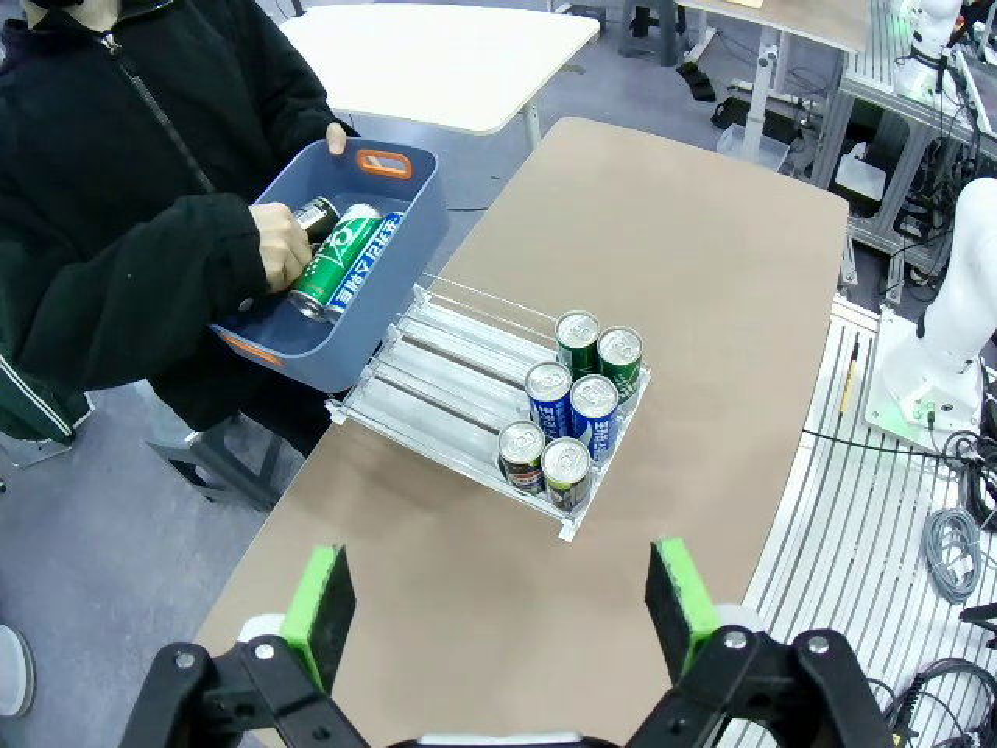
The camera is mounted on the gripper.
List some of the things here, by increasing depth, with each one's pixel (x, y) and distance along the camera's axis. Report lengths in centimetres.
- green soda can: [313, 290]; 53.8 cm
- blue soda can: [357, 275]; 55.9 cm
- blue soda can: [594, 399]; 58.4 cm
- blue soda can: [547, 384]; 60.2 cm
- green soda can: [620, 349]; 61.0 cm
- green soda can: [577, 332]; 62.9 cm
- white metal rack: [447, 376]; 78.4 cm
- white table: [463, 69]; 121.8 cm
- gray stool: [204, 460]; 141.4 cm
- gray stool: [665, 45]; 257.2 cm

